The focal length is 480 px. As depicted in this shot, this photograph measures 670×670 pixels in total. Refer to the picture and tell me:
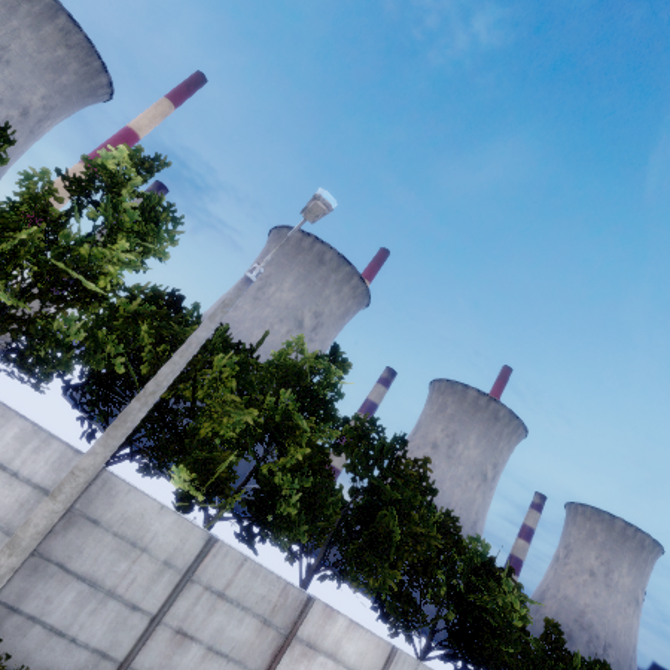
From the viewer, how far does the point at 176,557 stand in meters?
11.7

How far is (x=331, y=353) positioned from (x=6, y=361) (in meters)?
9.59

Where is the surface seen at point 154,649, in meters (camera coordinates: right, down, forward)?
(-3.79, 6.70, 11.50)

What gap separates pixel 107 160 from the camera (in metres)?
15.4

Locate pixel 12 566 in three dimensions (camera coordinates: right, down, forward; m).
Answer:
(-5.33, 3.82, 9.11)

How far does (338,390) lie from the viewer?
16.9m

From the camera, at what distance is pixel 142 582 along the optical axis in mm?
11468

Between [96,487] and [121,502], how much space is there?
2.04 feet

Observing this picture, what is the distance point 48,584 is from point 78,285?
8666mm

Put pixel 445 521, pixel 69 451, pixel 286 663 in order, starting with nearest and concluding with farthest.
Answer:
1. pixel 69 451
2. pixel 286 663
3. pixel 445 521

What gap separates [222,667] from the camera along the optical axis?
11976mm

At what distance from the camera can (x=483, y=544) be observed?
2428 cm

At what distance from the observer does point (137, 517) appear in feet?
37.7

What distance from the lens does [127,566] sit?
1138 centimetres

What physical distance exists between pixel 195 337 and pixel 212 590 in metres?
5.96

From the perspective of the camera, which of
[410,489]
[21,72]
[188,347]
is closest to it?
[188,347]

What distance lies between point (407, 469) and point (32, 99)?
86.0 metres

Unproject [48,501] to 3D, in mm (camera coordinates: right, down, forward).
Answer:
(-4984, 2860, 9397)

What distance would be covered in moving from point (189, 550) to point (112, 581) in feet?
5.09

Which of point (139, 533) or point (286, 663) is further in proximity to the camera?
point (286, 663)

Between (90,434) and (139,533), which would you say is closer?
(139,533)

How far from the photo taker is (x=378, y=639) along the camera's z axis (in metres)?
13.6

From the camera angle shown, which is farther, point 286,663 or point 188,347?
point 286,663
